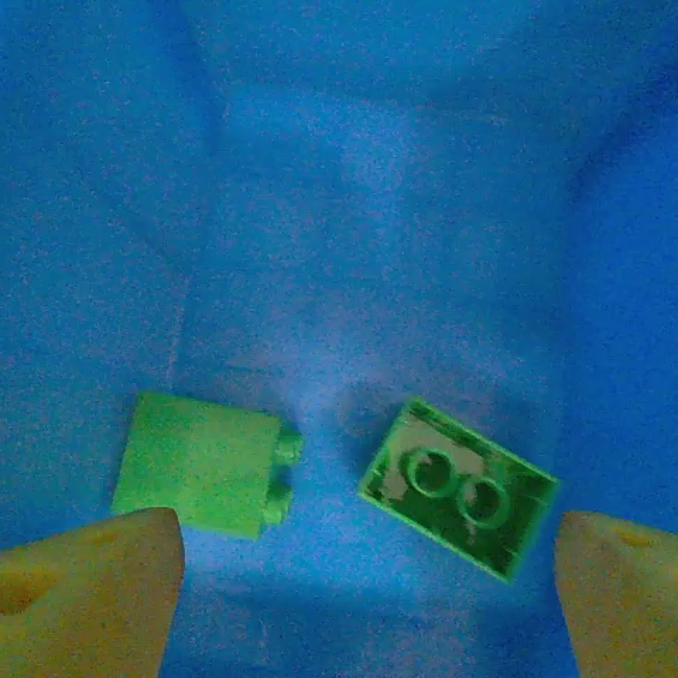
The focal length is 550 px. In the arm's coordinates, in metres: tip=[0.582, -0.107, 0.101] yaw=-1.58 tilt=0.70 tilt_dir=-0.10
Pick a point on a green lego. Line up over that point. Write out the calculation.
Green lego: pixel (448, 480)
Spot straight below the gripper: (348, 504)
Error right in the image ≈ 0.027 m
Error up in the image ≈ 0.008 m
Image right, in the arm's axes = (cos(yaw), sin(yaw)) = (cos(-1.58), sin(-1.58)) = (-0.009, -1.000)
Image up, in the arm's axes = (-sin(yaw), cos(yaw)) = (1.000, -0.009)
Move = error right · image right + error up · image up = 0.027 · (-0.009, -1.000) + 0.008 · (1.000, -0.009) = (0.008, -0.027) m
Target = tip + move = (0.582, -0.107) + (0.008, -0.027) = (0.590, -0.134) m
Distance to move = √(0.008² + (-0.027)²) = 0.028 m
Lined up to begin with (within 0.02 m)? 0.028 ≥ 0.02, so no
